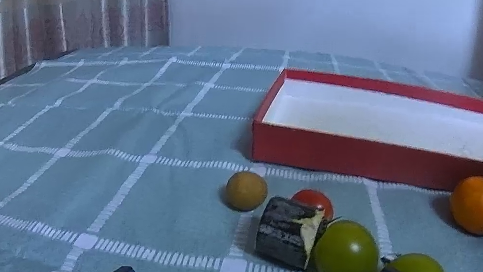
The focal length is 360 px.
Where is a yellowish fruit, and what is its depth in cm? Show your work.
Pixel: (245, 189)
Edges: (225, 191), (267, 191)
Span in the image = 267 - 225 = 42 px
Real span ≈ 2.7 cm
Depth = focal length * real span / span in the image = 360 * 2.7 / 42 = 23.1 cm
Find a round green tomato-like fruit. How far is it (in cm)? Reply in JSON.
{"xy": [345, 255], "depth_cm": 17.3}
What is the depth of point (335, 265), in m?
0.174
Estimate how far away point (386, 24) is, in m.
1.042
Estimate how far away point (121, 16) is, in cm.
115.7
